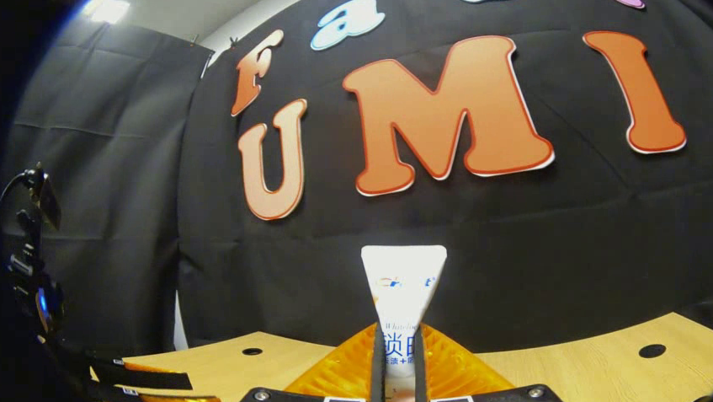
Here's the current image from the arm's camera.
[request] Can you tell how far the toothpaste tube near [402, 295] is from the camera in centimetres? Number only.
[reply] 13.5
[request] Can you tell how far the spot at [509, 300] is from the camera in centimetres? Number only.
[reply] 41.2
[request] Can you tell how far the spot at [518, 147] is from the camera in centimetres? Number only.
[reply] 38.9
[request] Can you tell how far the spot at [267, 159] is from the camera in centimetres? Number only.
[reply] 73.7
